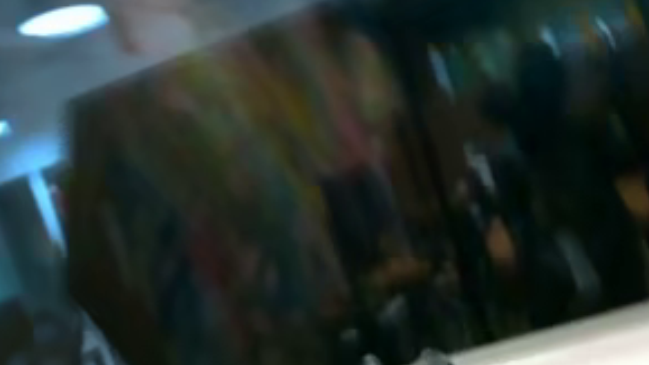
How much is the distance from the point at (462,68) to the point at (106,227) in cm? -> ~50.2 cm
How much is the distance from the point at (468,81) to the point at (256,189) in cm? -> ~31.2 cm
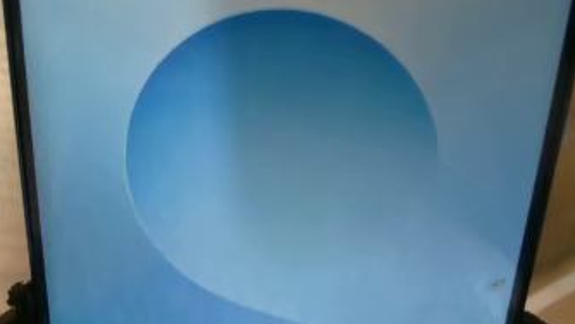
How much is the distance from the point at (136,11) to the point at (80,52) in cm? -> ~1.0 cm
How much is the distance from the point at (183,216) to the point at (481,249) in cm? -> ~4.4 cm
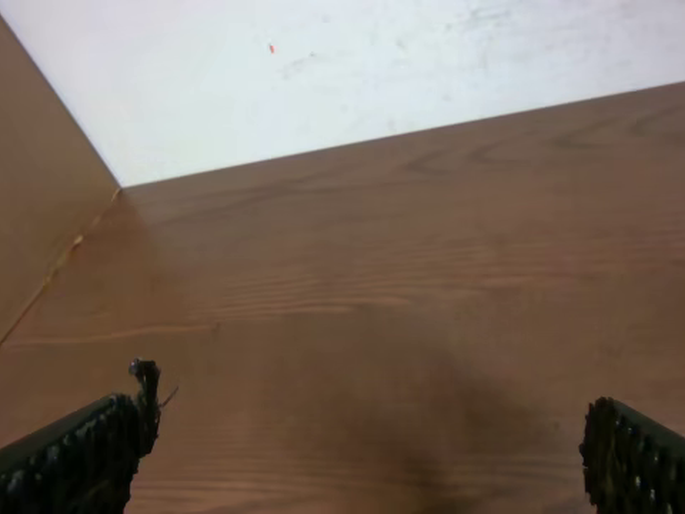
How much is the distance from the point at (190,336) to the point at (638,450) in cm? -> ~49.5 cm
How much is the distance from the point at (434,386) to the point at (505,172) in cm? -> ~31.8 cm
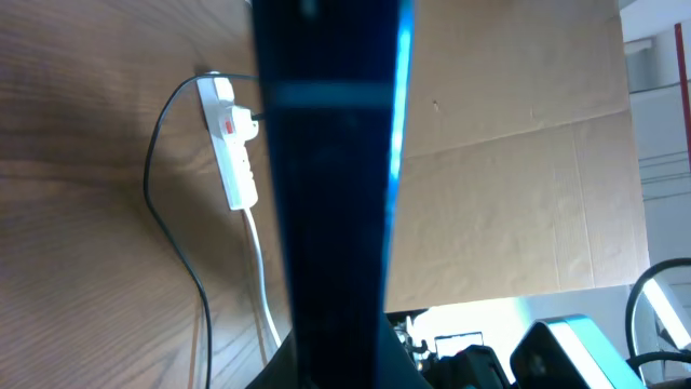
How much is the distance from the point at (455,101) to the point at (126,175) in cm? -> ~72.6 cm
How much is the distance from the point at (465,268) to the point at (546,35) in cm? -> ~58.6 cm
